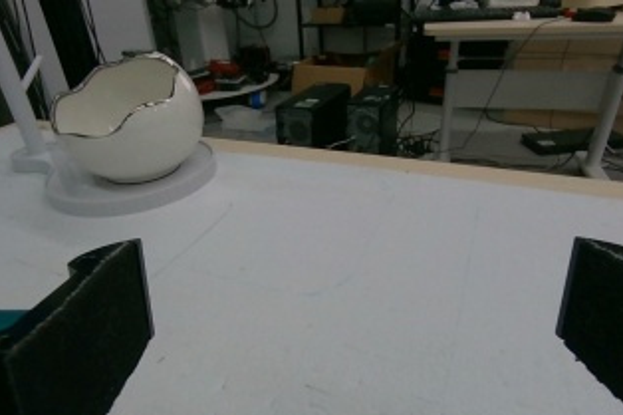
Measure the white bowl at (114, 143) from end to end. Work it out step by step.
True size ≈ 12.5 cm
Opposite edges: (68, 152), (196, 89)
Apparent size = √((196 − 68)² + (152 − 89)²) = 143 px
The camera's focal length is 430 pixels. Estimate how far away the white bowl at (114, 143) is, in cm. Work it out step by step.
Depth = focal length × true size ÷ apparent size = 430 × 12.5 ÷ 143 = 37.6 cm
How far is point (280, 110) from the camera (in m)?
1.658
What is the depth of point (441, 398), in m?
0.208
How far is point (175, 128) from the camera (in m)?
0.379
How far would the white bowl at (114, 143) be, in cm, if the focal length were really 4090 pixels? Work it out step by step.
Depth = focal length × true size ÷ apparent size = 4090 × 12.5 ÷ 143 = 357.5 cm
